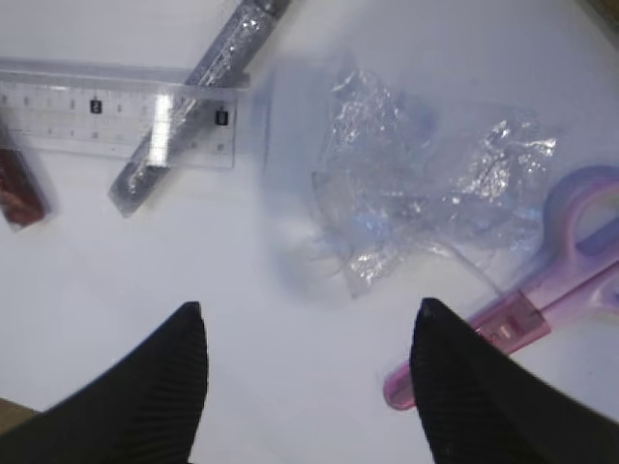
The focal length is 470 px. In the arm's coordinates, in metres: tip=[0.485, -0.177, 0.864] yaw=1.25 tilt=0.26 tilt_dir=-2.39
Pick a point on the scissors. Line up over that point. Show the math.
Scissors: at (574, 282)
Spot straight below the gripper: (345, 225)
Gap right in the picture ≈ 0.083 m
Gap up in the picture ≈ -0.013 m
Picture right, in the arm's axes = (cos(yaw), sin(yaw)) = (cos(1.25), sin(1.25)) = (0.315, 0.949)
Picture up, in the arm's axes = (-sin(yaw), cos(yaw)) = (-0.949, 0.315)
Move = gap right × picture right + gap up × picture up = 0.083 × (0.315, 0.949) + (-0.013) × (-0.949, 0.315) = (0.038, 0.075) m
Goal = tip + move = (0.485, -0.177) + (0.038, 0.075) = (0.523, -0.102) m
Distance to move = √(0.038² + 0.075²) = 0.084 m
Lined up before moving (within 0.02 m)? 0.084 ≥ 0.02, so no
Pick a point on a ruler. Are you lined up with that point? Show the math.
Ruler: at (80, 115)
Spot straight below the gripper: (345, 225)
Gap right in the picture ≈ -0.102 m
Gap up in the picture ≈ 0.041 m
Picture right, in the arm's axes = (cos(yaw), sin(yaw)) = (cos(1.25), sin(1.25)) = (0.315, 0.949)
Picture up, in the arm's axes = (-sin(yaw), cos(yaw)) = (-0.949, 0.315)
Move = gap right × picture right + gap up × picture up = -0.102 × (0.315, 0.949) + 0.041 × (-0.949, 0.315) = (-0.071, -0.084) m
Goal = tip + move = (0.485, -0.177) + (-0.071, -0.084) = (0.414, -0.261) m
Distance to move = √((-0.071)² + (-0.084)²) = 0.110 m
Lined up (within 0.02 m)? 0.110 ≥ 0.02, so no
